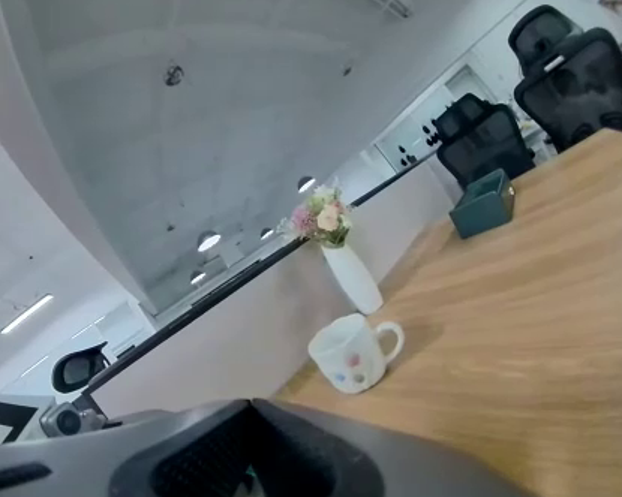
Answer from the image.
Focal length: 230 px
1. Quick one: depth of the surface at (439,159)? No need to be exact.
I'd say 1.4 m.
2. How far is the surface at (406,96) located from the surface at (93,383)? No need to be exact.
That's roughly 6.3 m.
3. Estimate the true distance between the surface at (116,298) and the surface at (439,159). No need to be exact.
Estimated: 5.5 m.
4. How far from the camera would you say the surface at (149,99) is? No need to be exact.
About 2.1 m.
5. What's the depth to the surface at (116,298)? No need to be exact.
The surface at (116,298) sits about 3.5 m away.
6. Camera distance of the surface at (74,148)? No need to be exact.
Maybe 1.7 m.
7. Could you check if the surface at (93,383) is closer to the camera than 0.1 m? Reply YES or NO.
NO
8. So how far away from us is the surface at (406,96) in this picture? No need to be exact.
Depth: 4.7 m.
